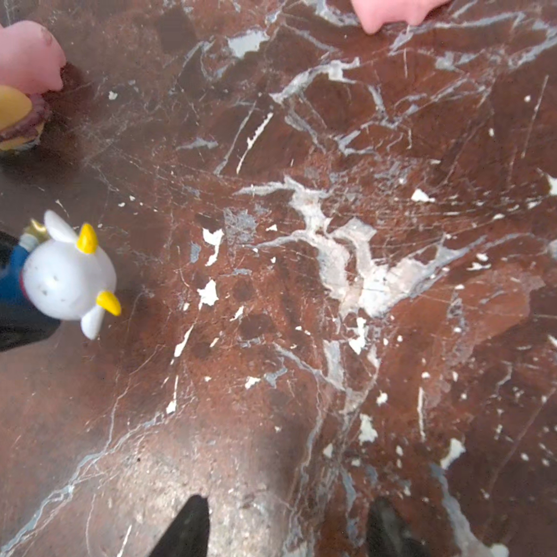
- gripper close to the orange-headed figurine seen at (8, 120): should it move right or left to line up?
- left
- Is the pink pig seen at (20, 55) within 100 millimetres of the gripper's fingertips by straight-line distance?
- no
